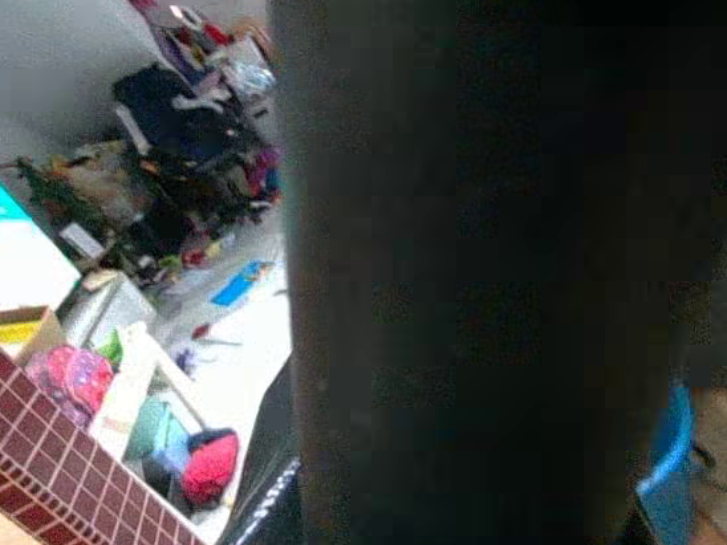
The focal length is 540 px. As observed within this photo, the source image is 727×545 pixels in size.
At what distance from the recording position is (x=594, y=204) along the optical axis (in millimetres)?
50

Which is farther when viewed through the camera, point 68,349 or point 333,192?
point 68,349

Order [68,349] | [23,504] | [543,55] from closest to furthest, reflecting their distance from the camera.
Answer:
[543,55] → [23,504] → [68,349]

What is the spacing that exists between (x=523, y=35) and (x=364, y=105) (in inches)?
0.61

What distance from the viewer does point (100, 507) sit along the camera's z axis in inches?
36.78

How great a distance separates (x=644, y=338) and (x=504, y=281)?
0.051 feet

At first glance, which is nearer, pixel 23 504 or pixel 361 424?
pixel 361 424

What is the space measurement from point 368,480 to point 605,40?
51 mm

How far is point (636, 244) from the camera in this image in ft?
0.171

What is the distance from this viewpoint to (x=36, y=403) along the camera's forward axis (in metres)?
0.923

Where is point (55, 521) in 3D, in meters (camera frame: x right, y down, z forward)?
(-0.480, 0.387, 0.853)

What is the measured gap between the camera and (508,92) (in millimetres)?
48

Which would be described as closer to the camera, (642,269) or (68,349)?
(642,269)

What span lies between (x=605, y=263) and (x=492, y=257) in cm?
1.1

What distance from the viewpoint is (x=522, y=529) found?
0.060 meters

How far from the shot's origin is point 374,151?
0.169 ft

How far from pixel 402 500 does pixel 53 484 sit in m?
1.000

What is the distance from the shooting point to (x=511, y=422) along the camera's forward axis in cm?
5.7

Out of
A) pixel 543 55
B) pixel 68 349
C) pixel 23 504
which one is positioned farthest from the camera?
pixel 68 349

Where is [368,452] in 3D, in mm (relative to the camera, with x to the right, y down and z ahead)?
(0, 20, 61)

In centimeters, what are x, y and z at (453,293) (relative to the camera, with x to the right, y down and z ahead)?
(0.9, 0.2, 5.5)

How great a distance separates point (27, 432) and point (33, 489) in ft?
0.302

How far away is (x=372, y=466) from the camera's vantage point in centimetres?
6.1
